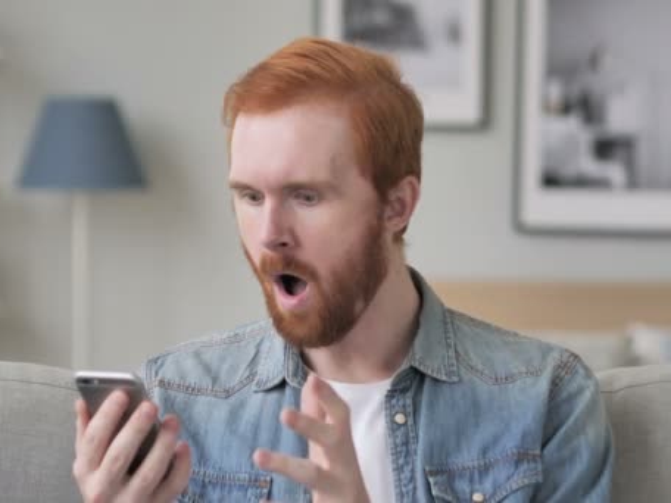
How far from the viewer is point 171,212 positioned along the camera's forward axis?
4.89m

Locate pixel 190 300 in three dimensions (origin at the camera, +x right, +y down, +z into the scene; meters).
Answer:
(-0.47, 0.16, 4.87)

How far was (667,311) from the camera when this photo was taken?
4846 millimetres

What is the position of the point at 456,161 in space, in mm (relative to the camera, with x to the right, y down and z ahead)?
(395, -295, 4868)

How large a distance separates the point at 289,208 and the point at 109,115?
9.92ft

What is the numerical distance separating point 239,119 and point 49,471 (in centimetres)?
47

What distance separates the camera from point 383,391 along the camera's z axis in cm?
179

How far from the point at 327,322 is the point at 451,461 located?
0.71ft

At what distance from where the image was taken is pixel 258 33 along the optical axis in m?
4.86

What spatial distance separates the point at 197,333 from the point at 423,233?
81 cm

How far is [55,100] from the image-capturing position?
462cm

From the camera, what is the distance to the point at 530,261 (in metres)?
4.92

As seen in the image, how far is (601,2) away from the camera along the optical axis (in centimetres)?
484

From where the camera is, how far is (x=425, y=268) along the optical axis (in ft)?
16.1

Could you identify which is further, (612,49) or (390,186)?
(612,49)

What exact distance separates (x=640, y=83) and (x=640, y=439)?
3.23 m

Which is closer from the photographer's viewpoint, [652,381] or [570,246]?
[652,381]

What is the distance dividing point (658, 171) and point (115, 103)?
1768 millimetres

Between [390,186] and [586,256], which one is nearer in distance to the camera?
[390,186]

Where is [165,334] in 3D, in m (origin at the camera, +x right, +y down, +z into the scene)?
(-0.56, 0.27, 4.88)

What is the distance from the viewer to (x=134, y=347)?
16.0 feet
